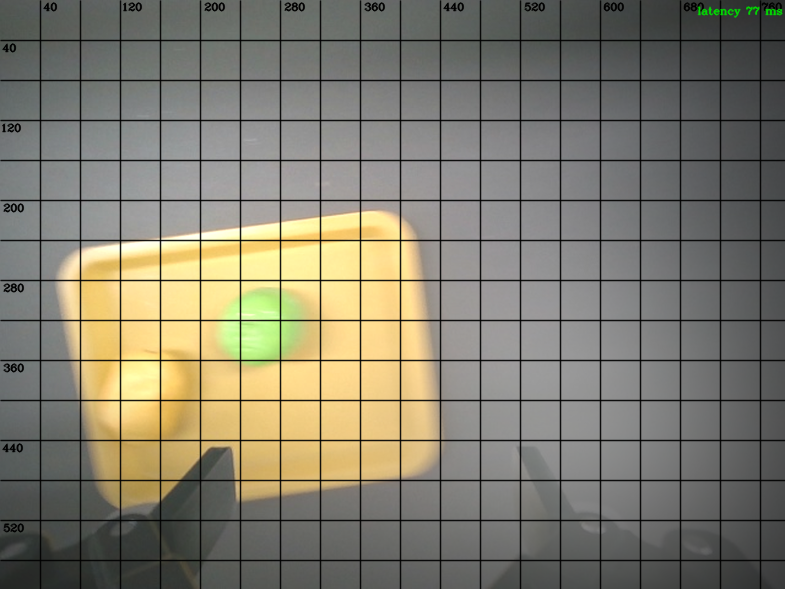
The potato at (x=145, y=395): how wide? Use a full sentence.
The true width of the potato at (x=145, y=395) is 0.076 m.
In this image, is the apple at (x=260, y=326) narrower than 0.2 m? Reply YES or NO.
YES
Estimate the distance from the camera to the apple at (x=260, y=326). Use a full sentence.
The apple at (x=260, y=326) is at a depth of 0.431 m.
